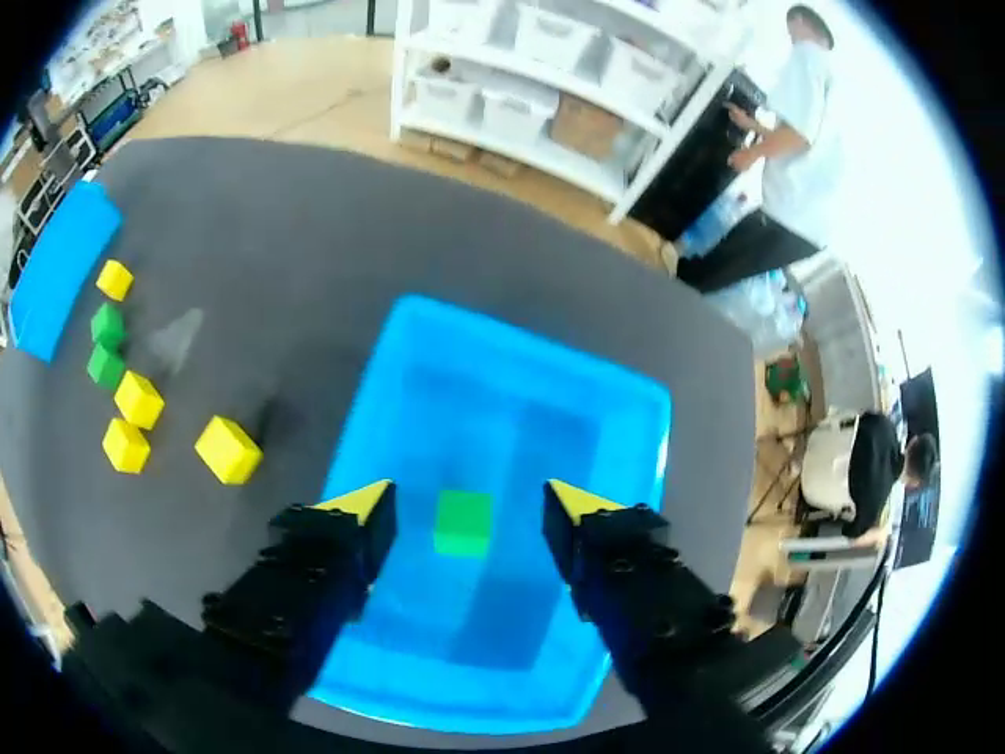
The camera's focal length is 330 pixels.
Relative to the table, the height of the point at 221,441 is 31 mm.
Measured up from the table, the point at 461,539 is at 76 mm.
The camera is 224 mm above the table.
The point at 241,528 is 0 mm above the table.
